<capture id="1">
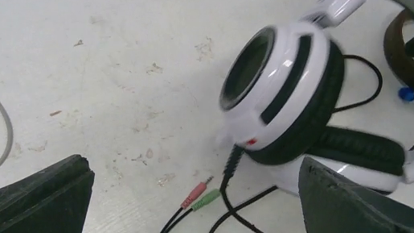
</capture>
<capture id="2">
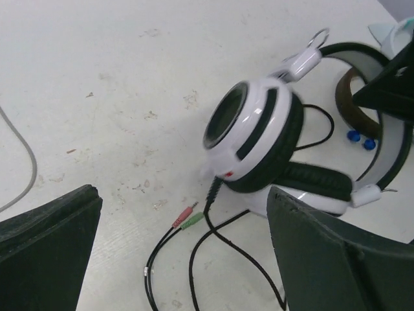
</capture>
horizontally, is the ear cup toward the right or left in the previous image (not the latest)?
Right
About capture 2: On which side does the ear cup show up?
Right
